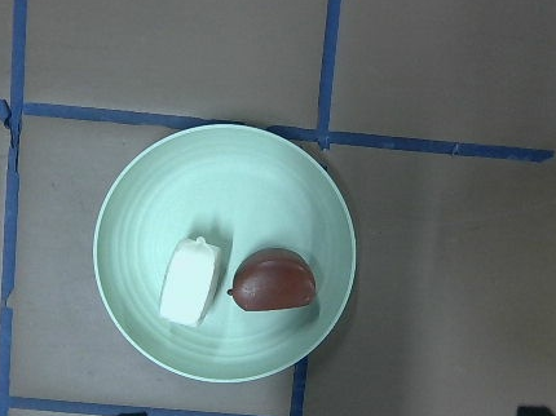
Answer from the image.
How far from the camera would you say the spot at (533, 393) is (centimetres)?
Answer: Approximately 50.2 centimetres.
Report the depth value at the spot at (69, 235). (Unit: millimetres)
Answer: Its depth is about 484 millimetres.
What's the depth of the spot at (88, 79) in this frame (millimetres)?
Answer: The camera is 472 millimetres from the spot at (88, 79).
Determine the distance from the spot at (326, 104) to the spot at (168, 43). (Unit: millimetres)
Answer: ~132 millimetres
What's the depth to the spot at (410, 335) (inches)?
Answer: Looks like 19.5 inches.
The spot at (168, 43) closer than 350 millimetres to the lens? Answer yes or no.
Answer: No.
